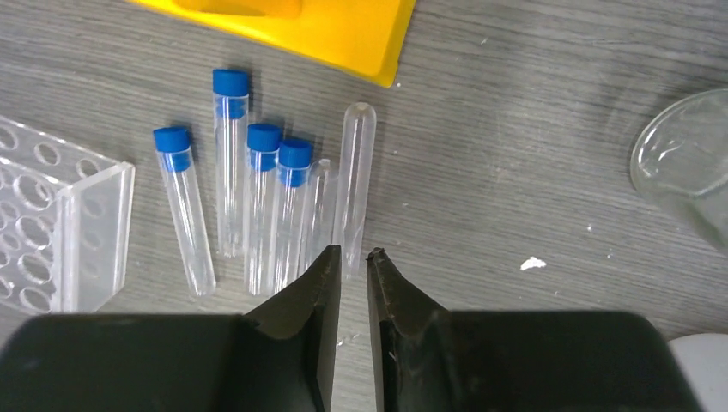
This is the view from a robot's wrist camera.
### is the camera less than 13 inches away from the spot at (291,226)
Yes.

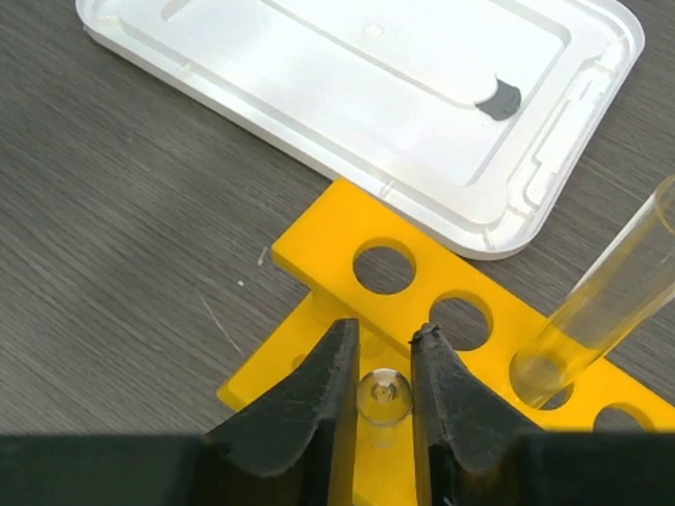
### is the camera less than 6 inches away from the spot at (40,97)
No.

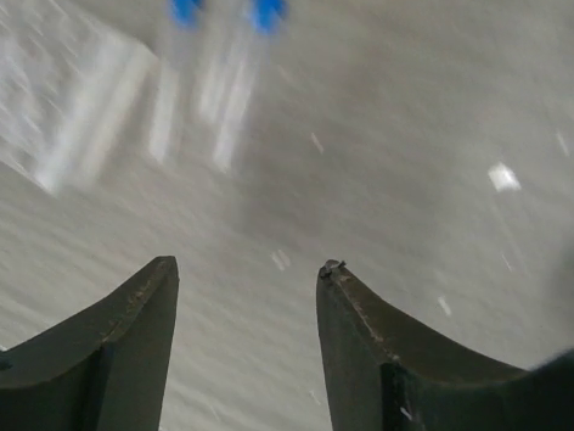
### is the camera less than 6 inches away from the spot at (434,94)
No.

